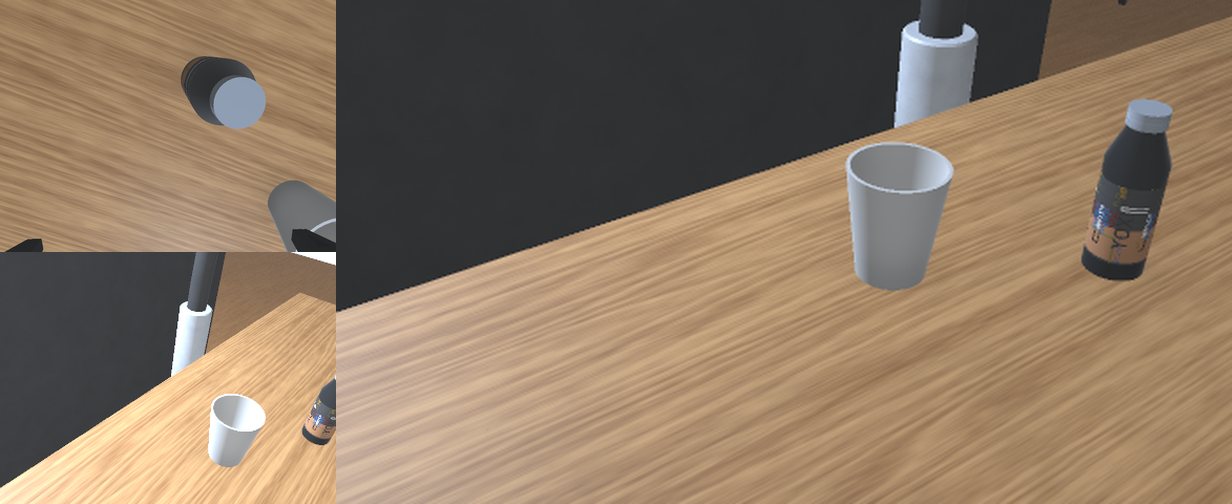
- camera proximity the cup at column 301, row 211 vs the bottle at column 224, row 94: The bottle.
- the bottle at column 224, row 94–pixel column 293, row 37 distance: 172 millimetres.
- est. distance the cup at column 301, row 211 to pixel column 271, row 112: 104 millimetres.
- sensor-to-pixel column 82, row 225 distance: 330 millimetres.
